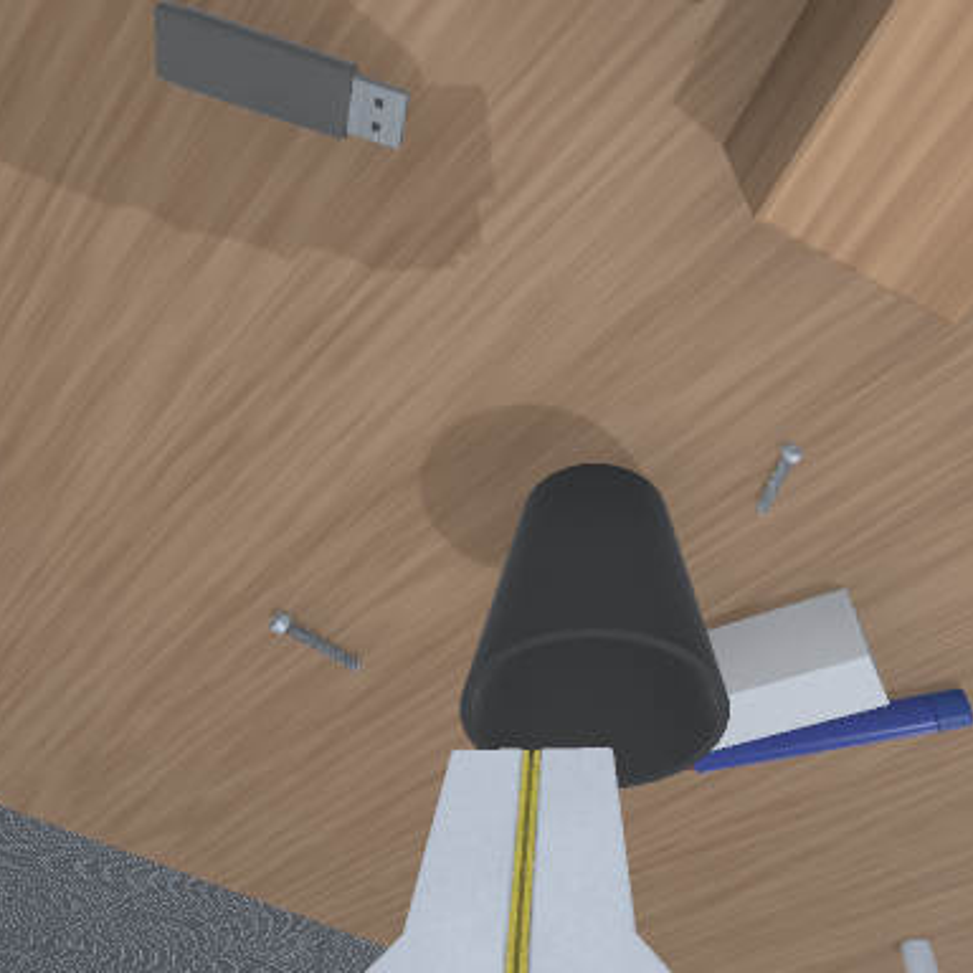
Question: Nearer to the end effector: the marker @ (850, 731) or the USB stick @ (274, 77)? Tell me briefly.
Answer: The nearer one: the USB stick.

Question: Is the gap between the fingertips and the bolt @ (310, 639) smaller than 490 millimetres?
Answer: Yes.

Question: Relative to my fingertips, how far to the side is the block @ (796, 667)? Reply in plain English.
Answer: 77 millimetres to the right to line up with the block @ (796, 667).

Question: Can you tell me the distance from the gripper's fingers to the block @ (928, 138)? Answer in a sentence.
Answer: That's about 126 millimetres.

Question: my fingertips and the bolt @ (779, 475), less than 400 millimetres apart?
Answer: Yes.

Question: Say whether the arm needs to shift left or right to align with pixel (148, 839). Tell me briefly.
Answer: Left, judging by the image.

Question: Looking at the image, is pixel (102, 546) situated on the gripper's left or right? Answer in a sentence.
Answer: Pretty sure it's left.

